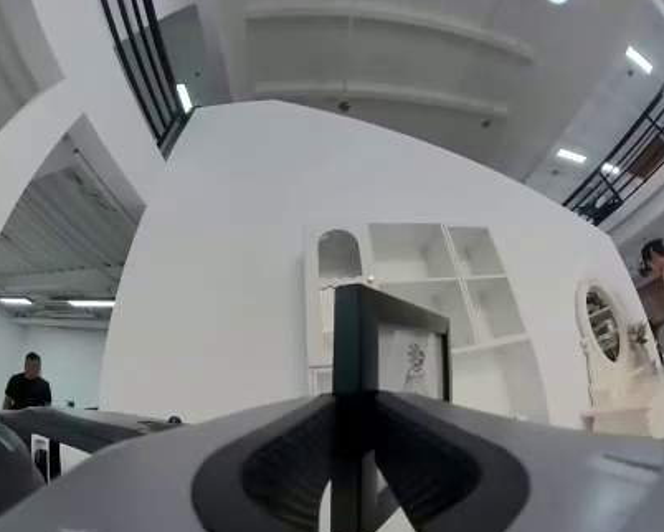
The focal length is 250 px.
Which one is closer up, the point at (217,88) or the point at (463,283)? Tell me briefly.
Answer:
Looks like the point at (463,283).
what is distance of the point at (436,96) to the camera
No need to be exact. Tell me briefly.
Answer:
It's 3.8 m away.
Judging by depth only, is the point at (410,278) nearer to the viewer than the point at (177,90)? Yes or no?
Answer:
Yes
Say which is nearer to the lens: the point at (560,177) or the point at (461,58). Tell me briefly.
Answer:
That would be the point at (461,58).
